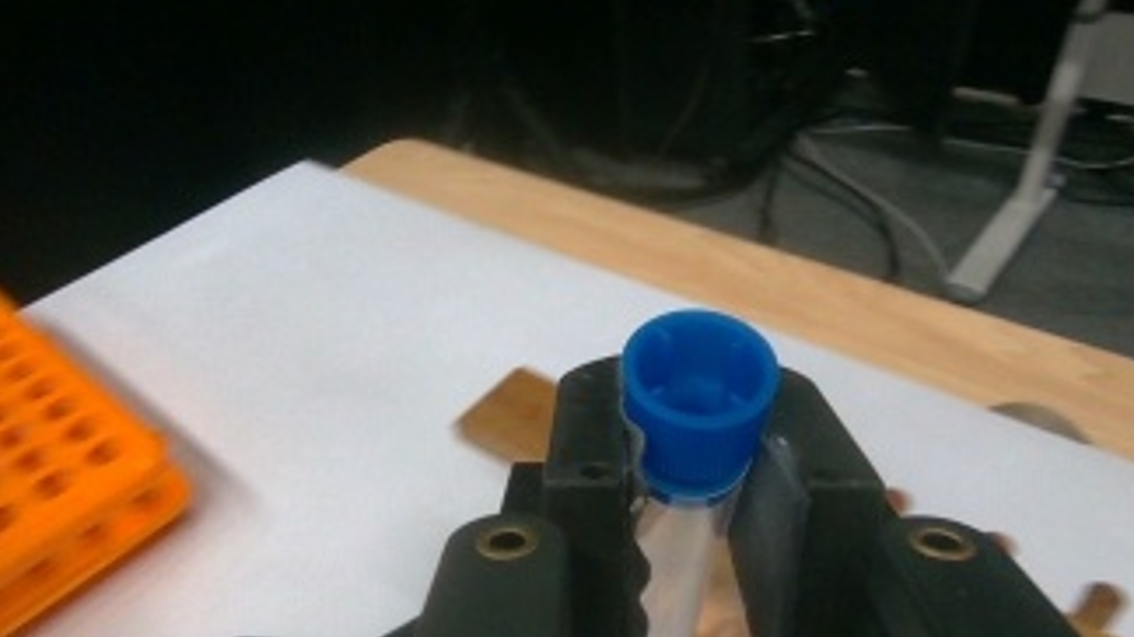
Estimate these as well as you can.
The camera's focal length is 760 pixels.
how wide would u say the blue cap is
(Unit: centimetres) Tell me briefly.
1.4 centimetres, roughly.

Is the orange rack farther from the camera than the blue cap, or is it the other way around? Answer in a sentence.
It's the orange rack.

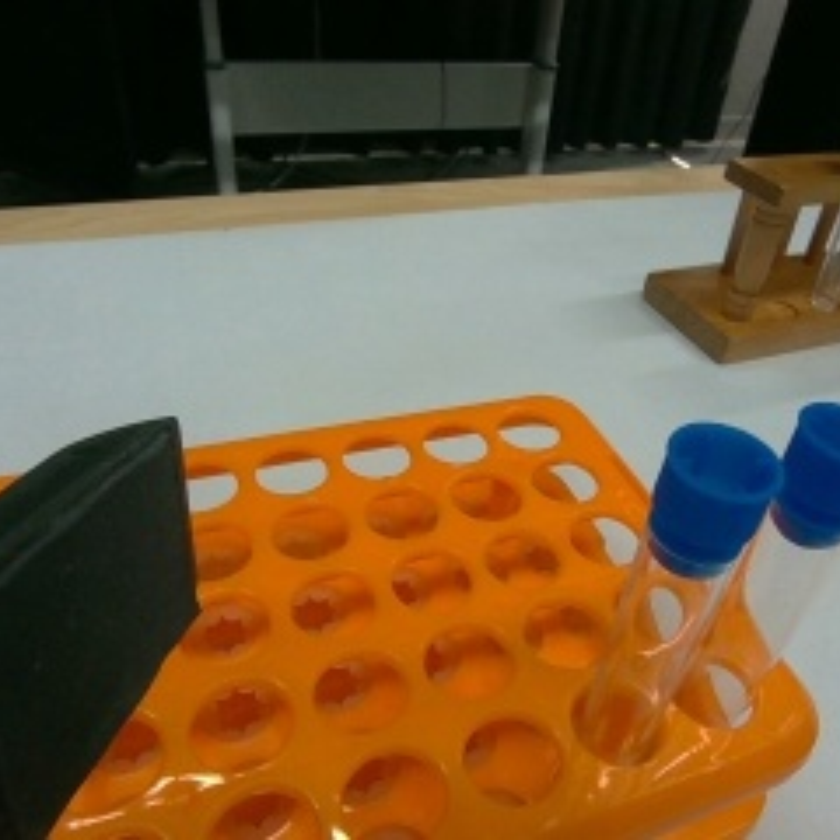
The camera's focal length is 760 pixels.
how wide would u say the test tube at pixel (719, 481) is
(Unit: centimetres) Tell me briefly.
1.4 centimetres, roughly.

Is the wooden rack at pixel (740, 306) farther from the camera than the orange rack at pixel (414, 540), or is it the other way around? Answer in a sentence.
It's the wooden rack.

